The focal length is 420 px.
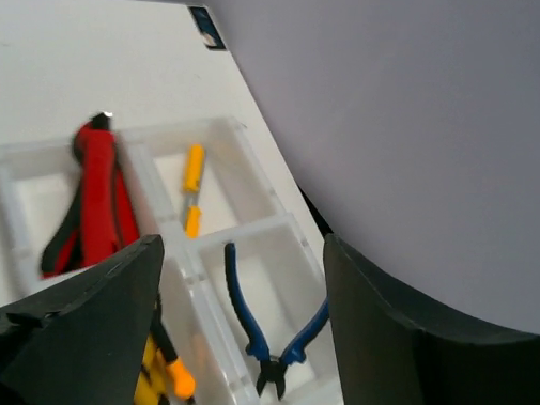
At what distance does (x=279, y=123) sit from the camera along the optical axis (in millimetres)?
600

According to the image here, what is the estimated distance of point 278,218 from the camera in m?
0.414

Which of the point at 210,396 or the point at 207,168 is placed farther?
the point at 207,168

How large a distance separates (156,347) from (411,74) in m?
0.337

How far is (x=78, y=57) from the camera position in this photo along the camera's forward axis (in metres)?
0.539

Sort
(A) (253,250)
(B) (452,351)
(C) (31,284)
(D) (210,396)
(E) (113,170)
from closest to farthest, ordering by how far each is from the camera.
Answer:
(B) (452,351), (C) (31,284), (D) (210,396), (E) (113,170), (A) (253,250)

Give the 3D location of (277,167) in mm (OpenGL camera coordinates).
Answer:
(10, 47, -564)

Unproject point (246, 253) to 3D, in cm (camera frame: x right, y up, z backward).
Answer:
(-2.5, -5.4, -43.8)

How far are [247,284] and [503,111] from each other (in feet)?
0.947

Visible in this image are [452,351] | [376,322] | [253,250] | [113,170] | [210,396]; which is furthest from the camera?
[253,250]

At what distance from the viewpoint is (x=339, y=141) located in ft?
1.666

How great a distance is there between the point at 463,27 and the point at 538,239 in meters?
0.183

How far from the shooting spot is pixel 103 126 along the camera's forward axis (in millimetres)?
395

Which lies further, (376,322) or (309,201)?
(309,201)

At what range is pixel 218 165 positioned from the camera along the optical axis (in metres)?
0.505

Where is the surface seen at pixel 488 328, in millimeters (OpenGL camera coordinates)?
(37, -22, -72)

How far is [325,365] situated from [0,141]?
1.344 feet

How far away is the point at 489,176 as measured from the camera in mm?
355

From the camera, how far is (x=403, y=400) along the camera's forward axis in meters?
0.072

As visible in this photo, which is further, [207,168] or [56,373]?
[207,168]

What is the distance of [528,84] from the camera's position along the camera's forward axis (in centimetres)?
31.5

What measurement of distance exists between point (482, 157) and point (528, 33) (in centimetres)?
9.9

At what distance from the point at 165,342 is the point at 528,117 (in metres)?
0.328
